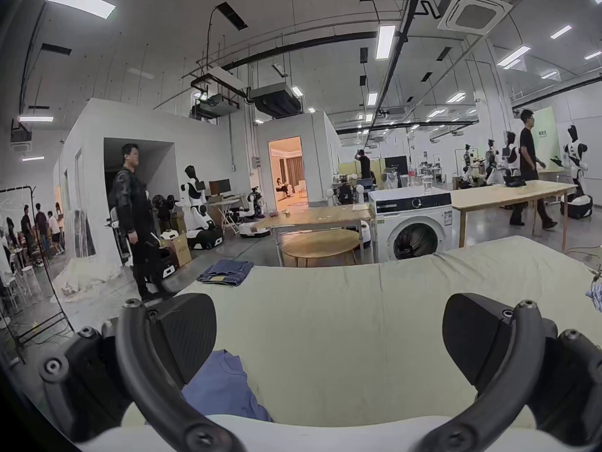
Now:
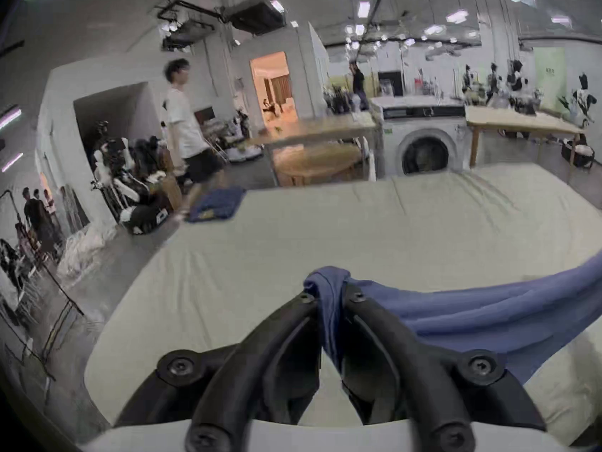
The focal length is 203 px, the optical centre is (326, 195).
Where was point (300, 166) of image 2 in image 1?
[303, 249]
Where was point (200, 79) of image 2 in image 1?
[222, 152]
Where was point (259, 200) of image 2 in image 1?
[263, 276]
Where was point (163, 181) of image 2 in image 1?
[175, 240]
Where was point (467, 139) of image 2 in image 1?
[456, 221]
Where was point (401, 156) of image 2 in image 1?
[393, 242]
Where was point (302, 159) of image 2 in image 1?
[306, 242]
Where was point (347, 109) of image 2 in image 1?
[351, 197]
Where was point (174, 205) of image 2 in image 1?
[181, 264]
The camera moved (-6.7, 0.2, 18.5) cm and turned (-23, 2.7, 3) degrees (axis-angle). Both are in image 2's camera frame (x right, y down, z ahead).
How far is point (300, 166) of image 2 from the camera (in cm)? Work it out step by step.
Same point in image 1: (303, 249)
Lens distortion: small
Corrected for the turn = (303, 249) rotated by (23, -2.7, -3) degrees = (295, 168)
Disparity in x = 295 − 300 = -5 px, too small to triangulate
Depth ≈ 161.9 cm
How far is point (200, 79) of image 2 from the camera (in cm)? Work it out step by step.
Same point in image 1: (222, 152)
Lens distortion: too large to triangulate
Depth ≈ 434.5 cm
